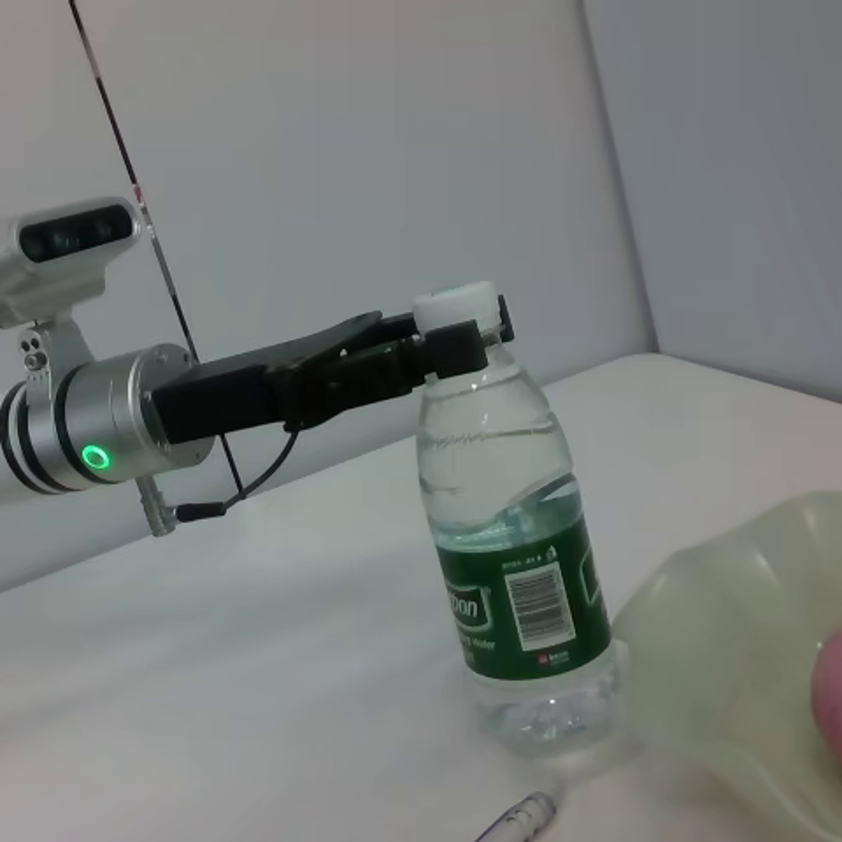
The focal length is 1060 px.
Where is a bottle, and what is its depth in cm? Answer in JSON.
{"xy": [502, 499], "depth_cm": 38.7}
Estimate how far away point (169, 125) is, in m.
0.761
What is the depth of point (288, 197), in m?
0.792
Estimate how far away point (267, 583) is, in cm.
66.9
